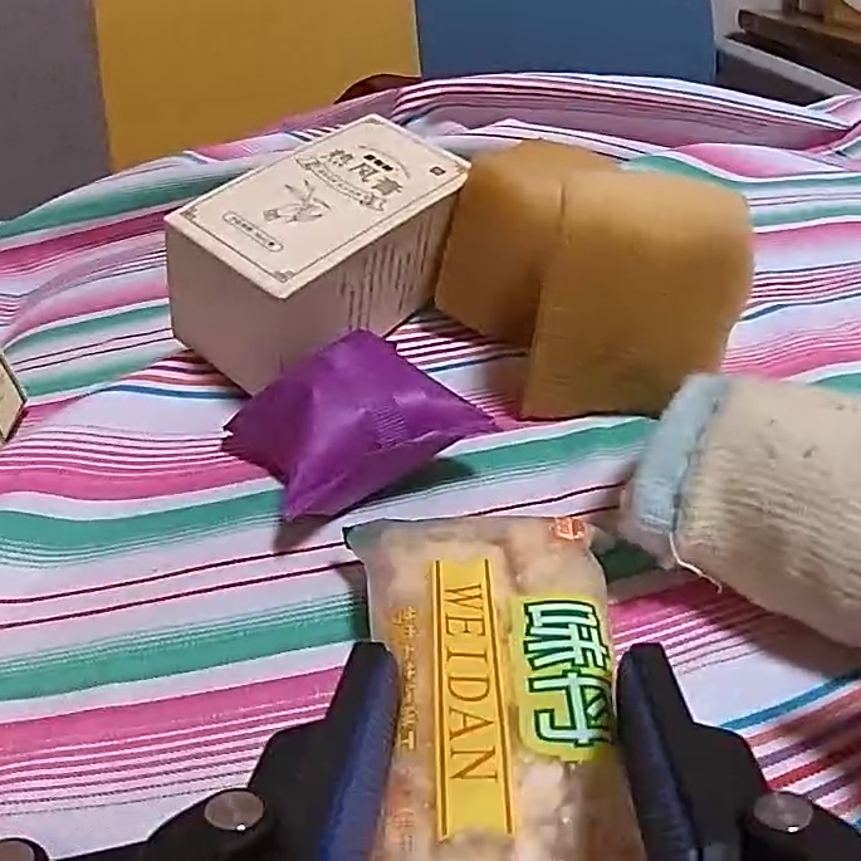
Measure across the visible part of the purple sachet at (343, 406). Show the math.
True size ~ 4.2 cm
Edges: (311, 353), (393, 490)
Size in pixels = sqrt((393 - 311)**2 + (490 - 353)**2) = 160 px
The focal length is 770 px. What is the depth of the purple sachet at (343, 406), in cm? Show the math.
Depth = focal length * true size / size in pixels = 770 * 4.2 / 160 = 20.2 cm
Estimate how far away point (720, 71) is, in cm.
87.5
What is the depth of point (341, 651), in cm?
15.9
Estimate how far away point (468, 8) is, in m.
0.78
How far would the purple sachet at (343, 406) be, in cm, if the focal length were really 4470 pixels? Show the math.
Depth = focal length * true size / size in pixels = 4470 * 4.2 / 160 = 117.3 cm
